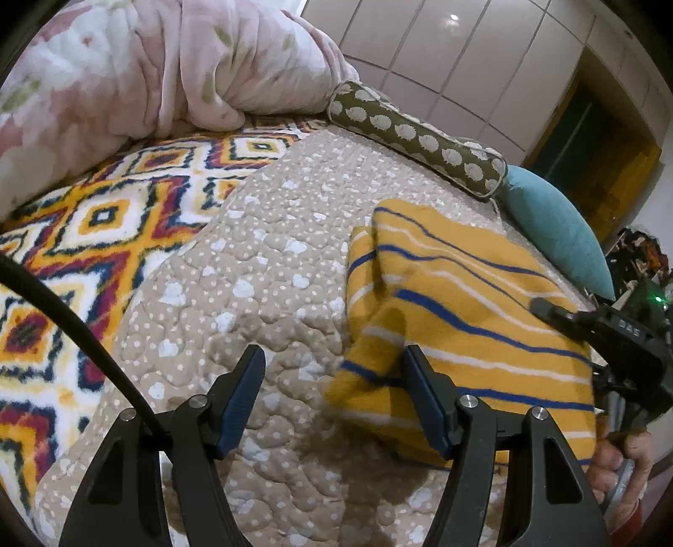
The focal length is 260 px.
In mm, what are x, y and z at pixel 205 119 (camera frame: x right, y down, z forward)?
(-175, -222, 270)

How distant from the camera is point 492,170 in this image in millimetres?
417

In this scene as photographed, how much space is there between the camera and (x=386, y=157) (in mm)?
445

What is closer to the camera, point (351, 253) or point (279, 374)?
point (279, 374)

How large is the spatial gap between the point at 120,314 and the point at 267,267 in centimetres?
10.6

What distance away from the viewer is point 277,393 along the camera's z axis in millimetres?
123

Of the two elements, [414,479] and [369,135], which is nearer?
[414,479]

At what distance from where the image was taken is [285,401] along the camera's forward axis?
12.1cm

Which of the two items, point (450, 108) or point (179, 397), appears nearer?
point (179, 397)

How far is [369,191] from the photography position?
317 millimetres

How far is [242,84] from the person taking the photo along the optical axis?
275mm

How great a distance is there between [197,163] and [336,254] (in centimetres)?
19.4

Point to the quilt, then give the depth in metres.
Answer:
(269, 269), 0.175 metres

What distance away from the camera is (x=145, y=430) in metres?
0.055

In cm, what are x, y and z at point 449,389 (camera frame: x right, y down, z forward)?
(4.1, 3.8, 8.0)

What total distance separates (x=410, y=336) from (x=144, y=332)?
142 mm

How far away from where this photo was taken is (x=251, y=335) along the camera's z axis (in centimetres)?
13.9

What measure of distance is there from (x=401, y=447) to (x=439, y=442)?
63 millimetres
